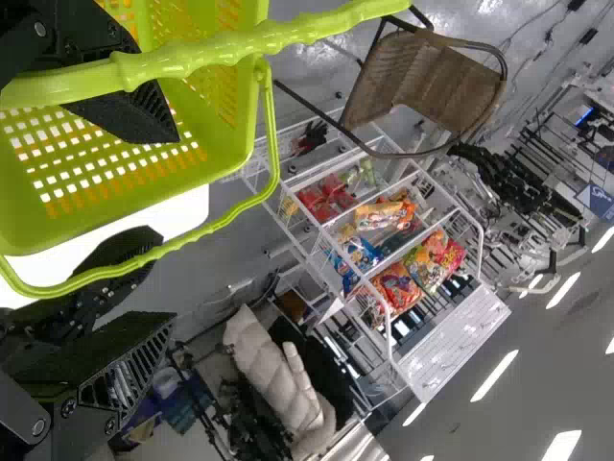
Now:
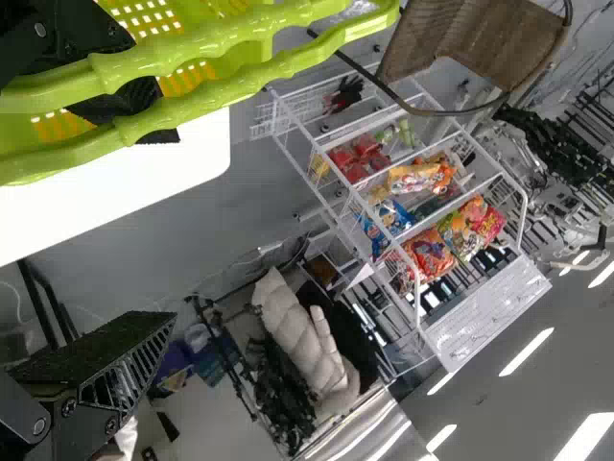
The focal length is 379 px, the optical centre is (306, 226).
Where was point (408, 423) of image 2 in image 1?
[385, 457]
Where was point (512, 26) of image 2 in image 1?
[458, 79]
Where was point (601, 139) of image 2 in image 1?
[544, 170]
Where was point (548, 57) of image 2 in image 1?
[490, 105]
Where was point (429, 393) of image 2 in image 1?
[404, 424]
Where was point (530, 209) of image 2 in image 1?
[487, 237]
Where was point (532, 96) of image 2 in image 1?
[482, 132]
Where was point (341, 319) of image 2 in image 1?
[314, 354]
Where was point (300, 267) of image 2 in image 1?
[271, 303]
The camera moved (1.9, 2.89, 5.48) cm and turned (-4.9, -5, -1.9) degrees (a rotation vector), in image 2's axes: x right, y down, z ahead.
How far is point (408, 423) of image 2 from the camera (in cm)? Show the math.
In image 1: (385, 457)
Lens distortion: small
Without the rotation = (385, 457) rotated by (4.9, 5, 1.9) degrees = (409, 422)
Shift in x = 409 − 408 = 1 px, too small to triangulate
Depth ≈ 357.2 cm
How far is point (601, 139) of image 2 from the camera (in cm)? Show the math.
In image 1: (544, 170)
Lens distortion: small
Without the rotation = (544, 170) rotated by (4.9, 5, 1.9) degrees = (600, 141)
Shift in y = 141 − 139 = 2 px, too small to triangulate
Depth ≈ 642.3 cm
